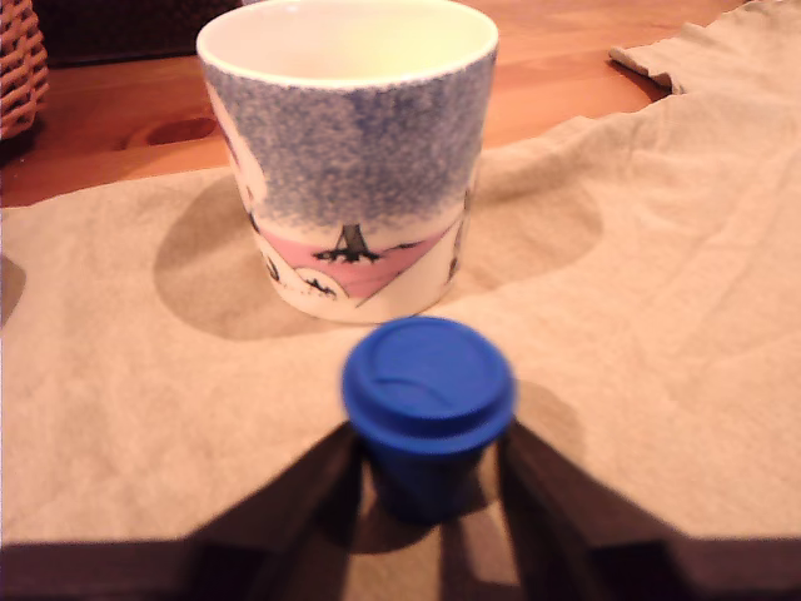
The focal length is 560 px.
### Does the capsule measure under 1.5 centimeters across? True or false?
false

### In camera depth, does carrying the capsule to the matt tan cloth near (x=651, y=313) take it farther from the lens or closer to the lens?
farther

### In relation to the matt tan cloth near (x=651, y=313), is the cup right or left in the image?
left

